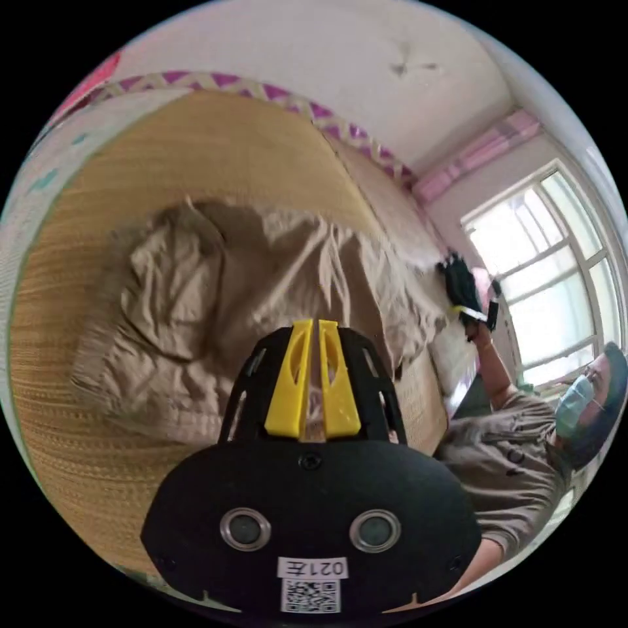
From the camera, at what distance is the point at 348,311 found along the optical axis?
41.8 cm

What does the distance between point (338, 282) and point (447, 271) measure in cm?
119.5

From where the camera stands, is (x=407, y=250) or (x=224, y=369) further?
(x=407, y=250)

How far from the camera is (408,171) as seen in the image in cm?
209.0

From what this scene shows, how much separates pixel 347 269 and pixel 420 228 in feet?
5.127

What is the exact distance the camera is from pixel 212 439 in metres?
0.202

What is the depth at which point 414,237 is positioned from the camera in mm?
1167

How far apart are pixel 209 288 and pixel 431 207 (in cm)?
330.0

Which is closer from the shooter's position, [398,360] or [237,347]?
[237,347]

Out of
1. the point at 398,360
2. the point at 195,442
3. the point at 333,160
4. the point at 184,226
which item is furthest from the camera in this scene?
the point at 333,160

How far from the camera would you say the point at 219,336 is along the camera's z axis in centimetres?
26.4

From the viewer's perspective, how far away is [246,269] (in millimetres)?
313

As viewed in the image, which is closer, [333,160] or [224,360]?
[224,360]

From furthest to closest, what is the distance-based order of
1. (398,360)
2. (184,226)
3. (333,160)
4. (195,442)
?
(333,160) > (398,360) > (184,226) > (195,442)

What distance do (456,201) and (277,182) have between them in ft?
9.656

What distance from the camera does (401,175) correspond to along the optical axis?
7.082ft

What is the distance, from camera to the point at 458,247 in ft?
6.958

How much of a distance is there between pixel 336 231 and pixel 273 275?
26.2 centimetres

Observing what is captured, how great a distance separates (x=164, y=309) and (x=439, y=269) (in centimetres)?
158.0

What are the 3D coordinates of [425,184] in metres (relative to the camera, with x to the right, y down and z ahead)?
(1.625, -2.043, 2.035)

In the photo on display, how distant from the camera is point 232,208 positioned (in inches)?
11.27

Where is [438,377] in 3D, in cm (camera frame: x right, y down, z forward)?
(53.1, 25.2, 68.5)

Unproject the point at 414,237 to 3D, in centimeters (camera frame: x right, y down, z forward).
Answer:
(71.5, -61.3, 117.3)
